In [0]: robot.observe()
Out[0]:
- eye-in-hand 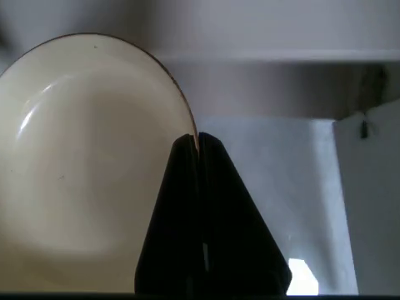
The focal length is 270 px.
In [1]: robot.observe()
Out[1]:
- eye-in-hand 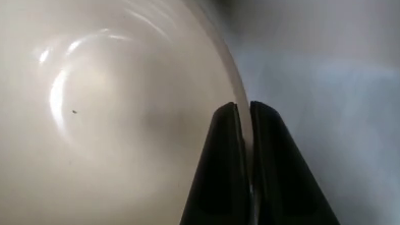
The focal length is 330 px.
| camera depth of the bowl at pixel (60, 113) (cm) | 19.5 |
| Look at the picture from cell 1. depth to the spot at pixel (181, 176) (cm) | 17.5 |
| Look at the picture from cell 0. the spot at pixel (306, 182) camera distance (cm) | 61.5 |
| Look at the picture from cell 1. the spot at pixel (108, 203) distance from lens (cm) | 18.1 |
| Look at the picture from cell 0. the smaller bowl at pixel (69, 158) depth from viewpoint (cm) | 16.4 |
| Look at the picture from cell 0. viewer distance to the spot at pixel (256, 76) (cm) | 49.0 |
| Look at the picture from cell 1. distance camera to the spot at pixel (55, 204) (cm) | 18.4 |
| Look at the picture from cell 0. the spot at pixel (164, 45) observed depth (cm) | 24.1 |
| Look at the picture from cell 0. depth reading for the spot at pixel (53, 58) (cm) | 15.2 |
